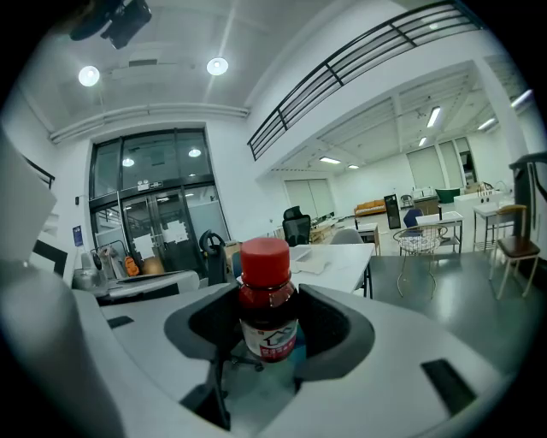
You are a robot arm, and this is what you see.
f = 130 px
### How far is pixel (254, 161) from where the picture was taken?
3779 mm

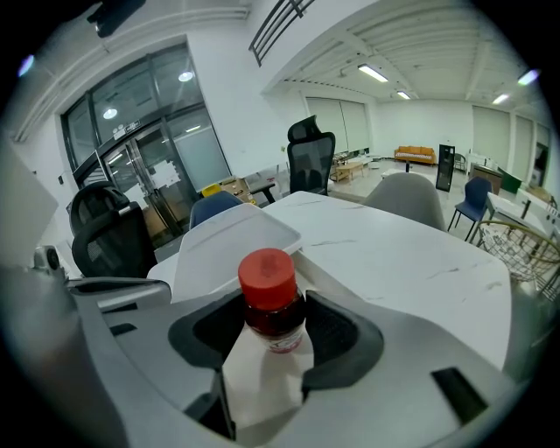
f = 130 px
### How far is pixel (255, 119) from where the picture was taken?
2246 mm

